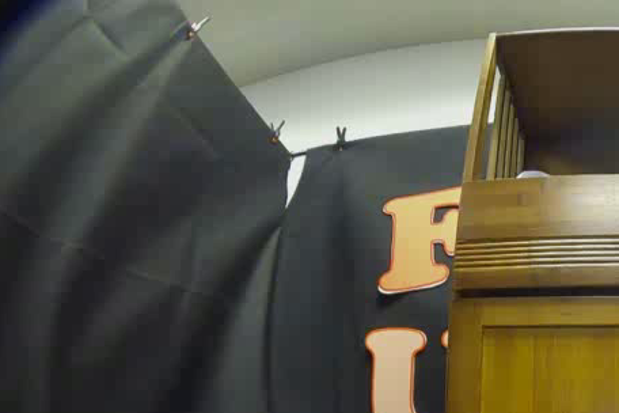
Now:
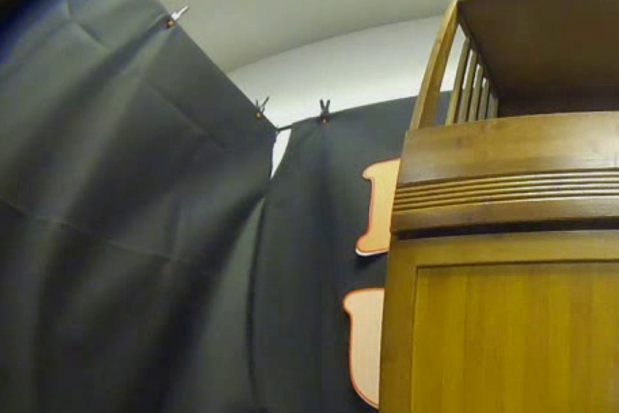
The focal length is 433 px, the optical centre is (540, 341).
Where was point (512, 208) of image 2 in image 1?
[577, 272]
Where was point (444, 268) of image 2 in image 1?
[510, 329]
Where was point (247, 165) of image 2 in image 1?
[263, 191]
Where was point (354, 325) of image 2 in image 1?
[378, 364]
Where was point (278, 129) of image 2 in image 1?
[293, 155]
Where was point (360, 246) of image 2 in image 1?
[382, 284]
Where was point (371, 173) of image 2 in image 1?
[392, 208]
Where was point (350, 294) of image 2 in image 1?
[373, 332]
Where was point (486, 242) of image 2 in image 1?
[553, 304]
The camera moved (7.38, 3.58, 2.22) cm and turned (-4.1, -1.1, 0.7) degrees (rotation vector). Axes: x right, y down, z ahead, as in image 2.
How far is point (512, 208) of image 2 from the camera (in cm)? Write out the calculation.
In image 1: (577, 272)
Lens distortion: too large to triangulate
Estimated depth ≈ 41.1 cm
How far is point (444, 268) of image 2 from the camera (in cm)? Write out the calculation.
In image 1: (510, 329)
Lens distortion: too large to triangulate
Estimated depth ≈ 41.8 cm
